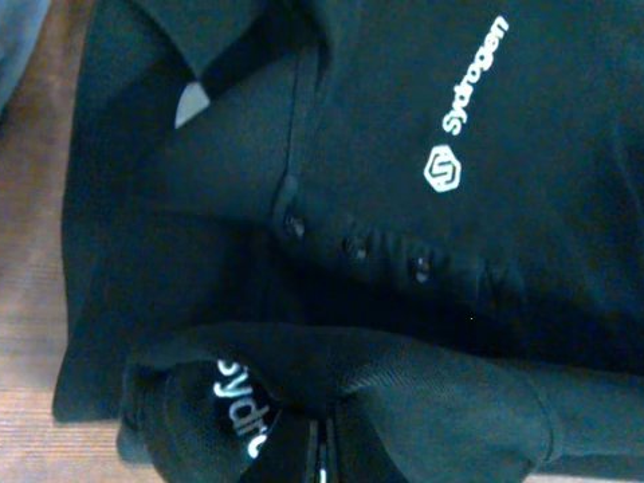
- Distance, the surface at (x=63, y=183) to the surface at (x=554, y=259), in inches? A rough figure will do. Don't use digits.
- Ten inches.
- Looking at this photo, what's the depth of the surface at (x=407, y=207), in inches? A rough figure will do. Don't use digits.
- Nine inches.
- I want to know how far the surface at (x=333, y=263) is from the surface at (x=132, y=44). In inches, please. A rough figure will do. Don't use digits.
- Five inches.
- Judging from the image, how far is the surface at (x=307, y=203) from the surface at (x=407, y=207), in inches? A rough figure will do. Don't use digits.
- Two inches.
